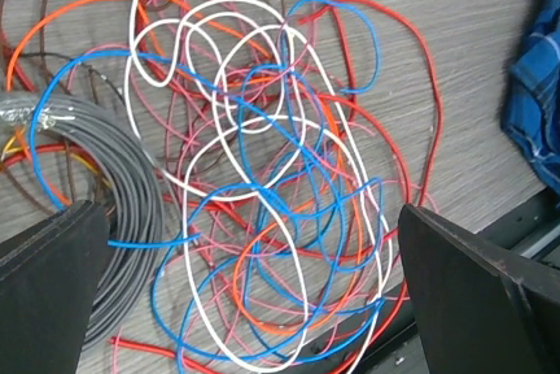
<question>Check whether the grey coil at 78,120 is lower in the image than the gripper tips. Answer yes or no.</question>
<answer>No.</answer>
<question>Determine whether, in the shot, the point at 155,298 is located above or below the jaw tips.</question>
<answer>The point at 155,298 appears below the jaw tips in the shot.</answer>
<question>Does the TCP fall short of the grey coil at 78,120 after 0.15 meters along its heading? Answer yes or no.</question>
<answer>No.</answer>
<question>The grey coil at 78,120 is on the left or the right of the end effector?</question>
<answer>From what I can see, left.</answer>
